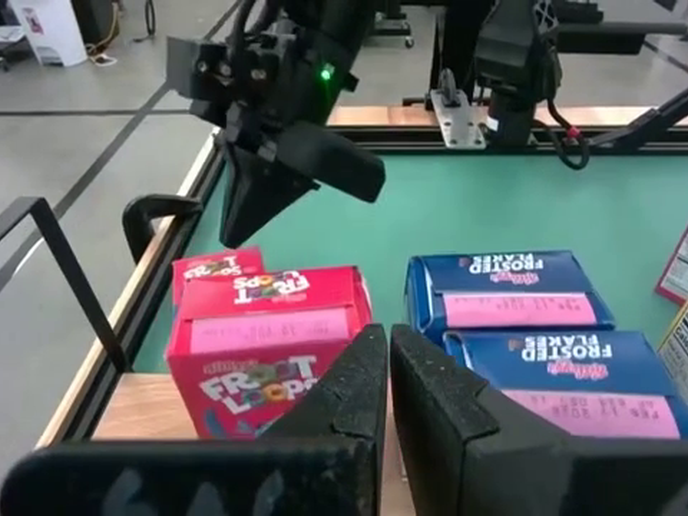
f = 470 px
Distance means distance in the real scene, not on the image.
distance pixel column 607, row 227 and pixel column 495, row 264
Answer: approximately 35.4 cm
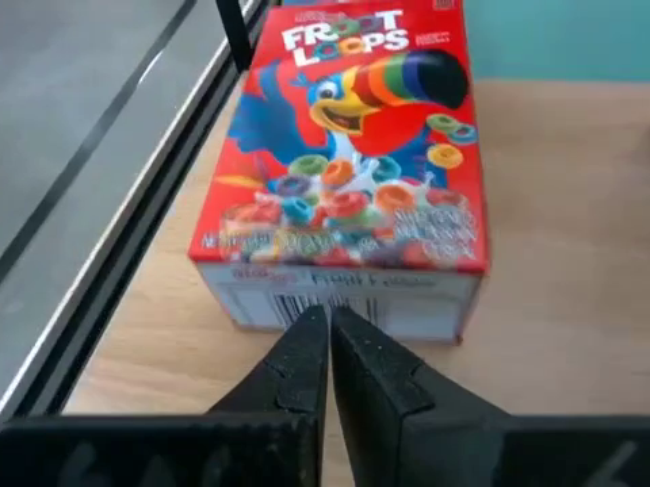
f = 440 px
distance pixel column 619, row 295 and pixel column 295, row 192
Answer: approximately 10.0 cm
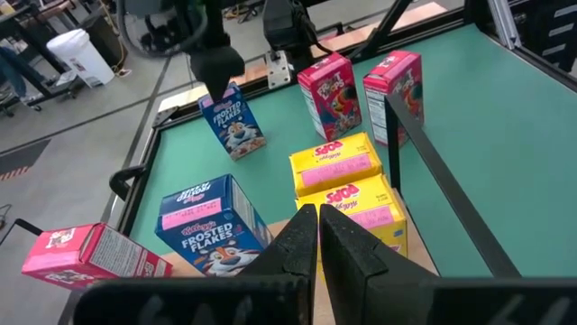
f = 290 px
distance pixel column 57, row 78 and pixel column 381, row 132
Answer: approximately 463.2 cm
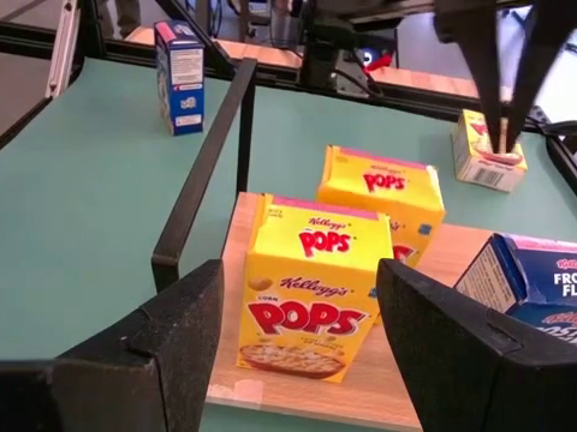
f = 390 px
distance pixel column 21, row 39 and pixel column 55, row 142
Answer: approximately 32.1 cm
